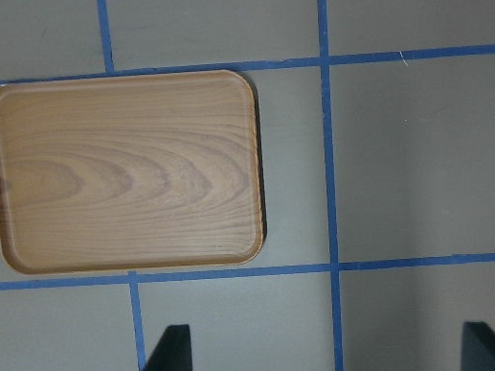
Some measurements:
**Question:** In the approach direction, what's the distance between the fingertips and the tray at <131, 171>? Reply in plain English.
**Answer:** The gripper's remaining advance to be level with the tray at <131, 171> is 35.5 cm.

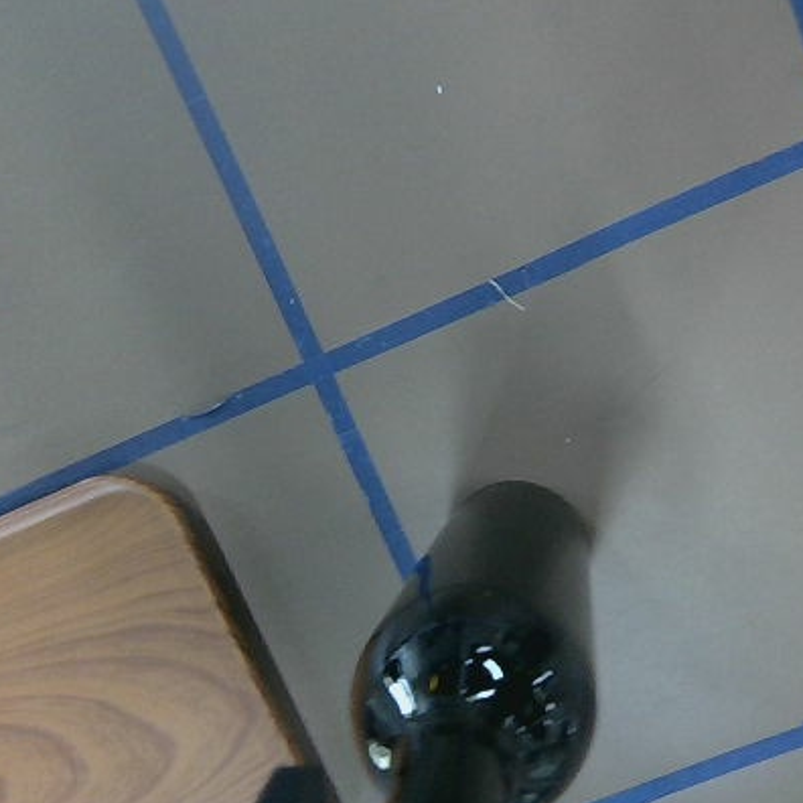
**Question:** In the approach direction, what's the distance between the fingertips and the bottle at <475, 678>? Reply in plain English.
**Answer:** The gripper's remaining advance to be level with the bottle at <475, 678> is 9.2 cm.

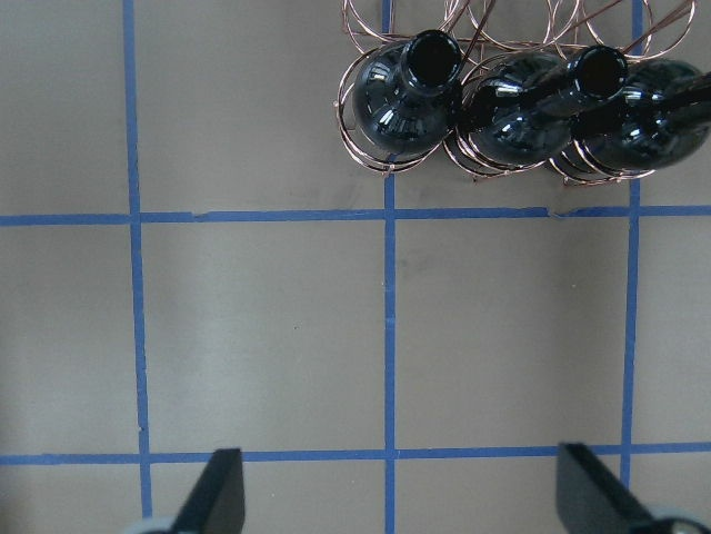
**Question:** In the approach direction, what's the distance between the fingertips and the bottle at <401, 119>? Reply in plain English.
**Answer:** The gripper's remaining advance to be level with the bottle at <401, 119> is 17.9 cm.

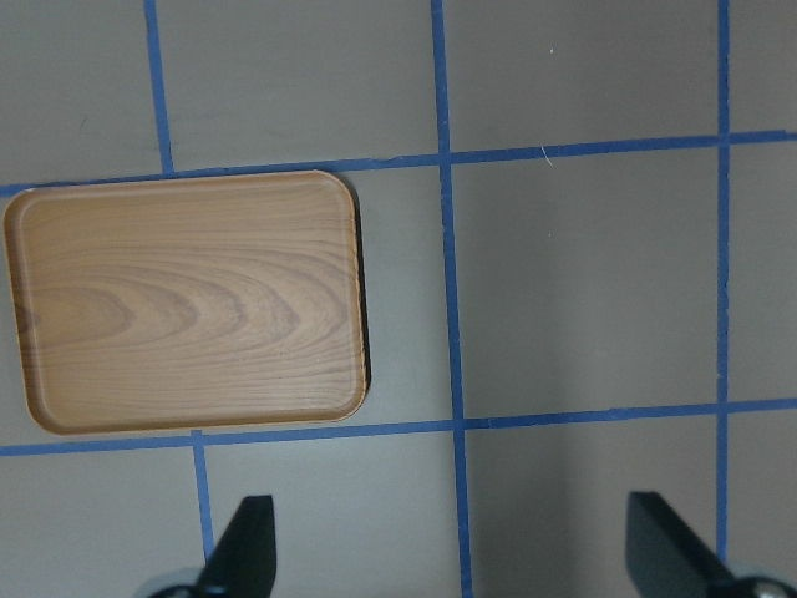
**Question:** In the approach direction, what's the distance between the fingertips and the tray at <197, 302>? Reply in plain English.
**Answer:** The gripper's remaining advance to be level with the tray at <197, 302> is 36.4 cm.

